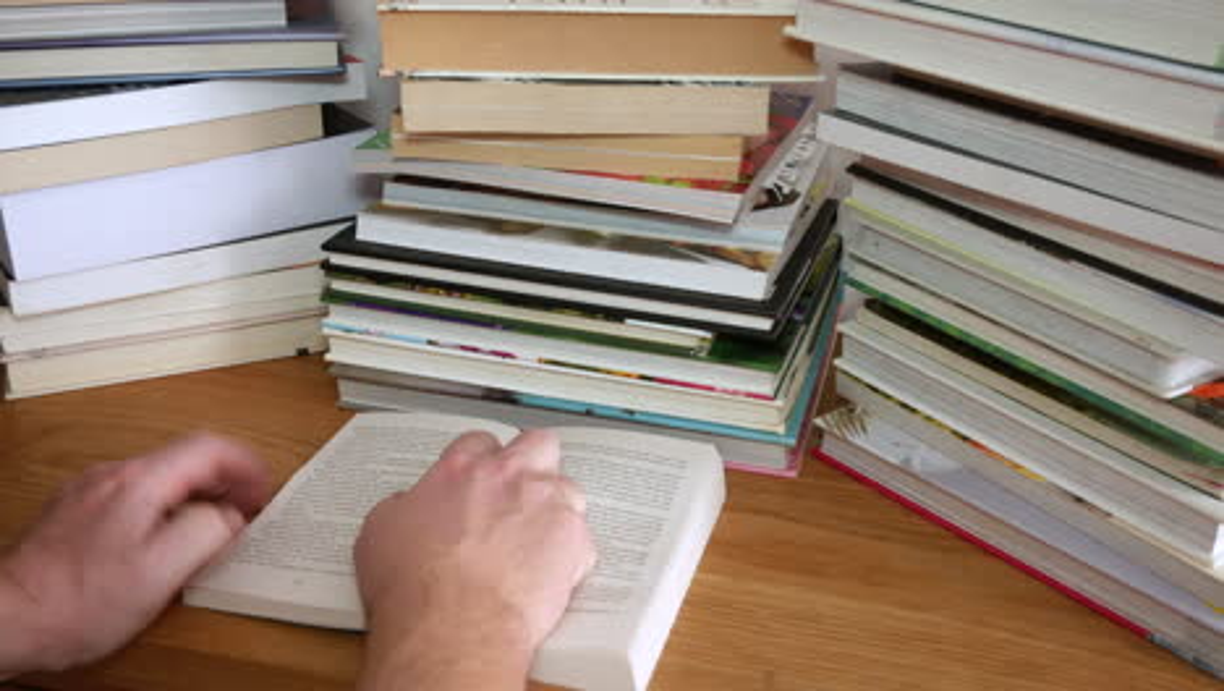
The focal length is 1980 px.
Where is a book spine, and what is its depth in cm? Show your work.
Location: (995, 550)
Edges: (817, 454), (1196, 663)
Span in the image = √((1196 - 817)² + (663 - 454)²) = 433 px
True span ≈ 23.3 cm
Distance = focal length × true span / span in the image = 1980 × 23.3 / 433 = 106.5 cm
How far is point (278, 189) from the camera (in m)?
1.285
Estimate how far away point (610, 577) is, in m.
1.003
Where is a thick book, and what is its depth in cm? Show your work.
Location: (587, 286)
Edges: (330, 265), (796, 297)
Span in the image = √((796 - 330)² + (297 - 265)²) = 467 px
True span ≈ 26.7 cm
Distance = focal length × true span / span in the image = 1980 × 26.7 / 467 = 113.2 cm
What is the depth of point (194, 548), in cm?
103.9
